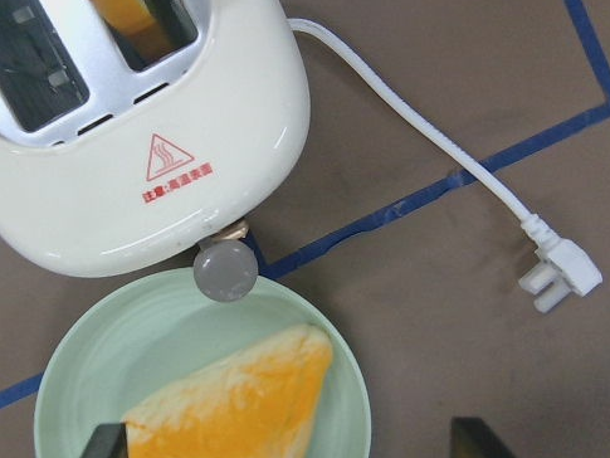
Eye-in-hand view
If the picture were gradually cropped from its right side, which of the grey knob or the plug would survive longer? the grey knob
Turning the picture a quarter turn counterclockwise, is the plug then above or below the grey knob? above
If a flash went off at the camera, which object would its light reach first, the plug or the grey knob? the grey knob
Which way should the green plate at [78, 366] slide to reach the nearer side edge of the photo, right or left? left
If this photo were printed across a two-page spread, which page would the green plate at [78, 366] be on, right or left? left
